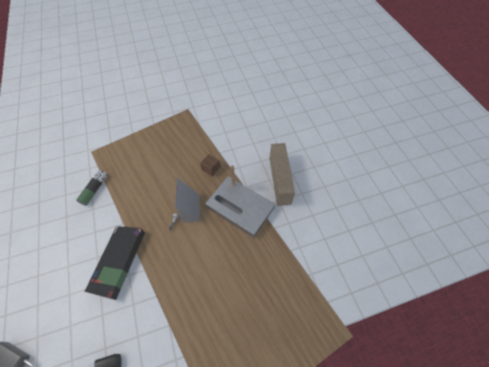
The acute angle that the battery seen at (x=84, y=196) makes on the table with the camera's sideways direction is 70 deg.
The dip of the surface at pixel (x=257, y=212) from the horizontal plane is 0 deg.
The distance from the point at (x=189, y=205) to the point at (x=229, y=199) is 2.8 inches.
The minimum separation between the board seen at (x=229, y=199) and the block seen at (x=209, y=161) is 1.2 inches.
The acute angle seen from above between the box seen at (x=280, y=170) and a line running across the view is 85 deg.
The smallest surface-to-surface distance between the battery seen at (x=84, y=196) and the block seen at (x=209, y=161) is 7.1 inches.
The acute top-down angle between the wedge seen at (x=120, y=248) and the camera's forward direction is 14 deg.
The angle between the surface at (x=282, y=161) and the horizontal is 0 deg.
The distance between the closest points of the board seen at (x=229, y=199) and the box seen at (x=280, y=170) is 0.3 inches.
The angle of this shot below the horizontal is 60 deg.
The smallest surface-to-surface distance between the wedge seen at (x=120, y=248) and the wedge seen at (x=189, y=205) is 2.6 inches.
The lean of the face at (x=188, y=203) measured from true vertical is 24 deg.
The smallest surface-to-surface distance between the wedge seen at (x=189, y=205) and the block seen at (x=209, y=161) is 1.8 inches.
